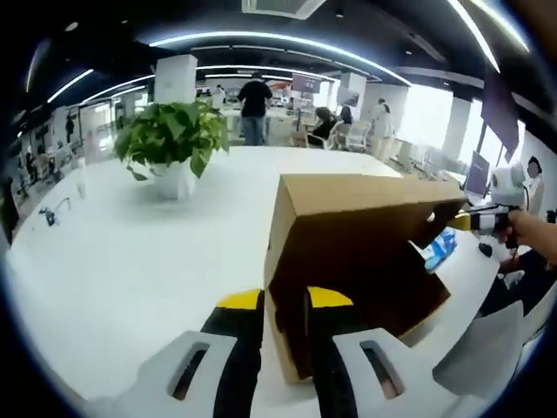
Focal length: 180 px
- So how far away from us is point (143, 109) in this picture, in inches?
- Depth: 13.2 inches.
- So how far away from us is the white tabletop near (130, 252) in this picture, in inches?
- Depth: 11.9 inches.
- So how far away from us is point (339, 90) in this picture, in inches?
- Depth: 117.1 inches.
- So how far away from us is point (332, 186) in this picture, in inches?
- Depth: 5.4 inches.
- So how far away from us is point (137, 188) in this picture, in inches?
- Depth: 20.8 inches.
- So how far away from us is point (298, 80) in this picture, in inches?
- Depth: 107.5 inches.
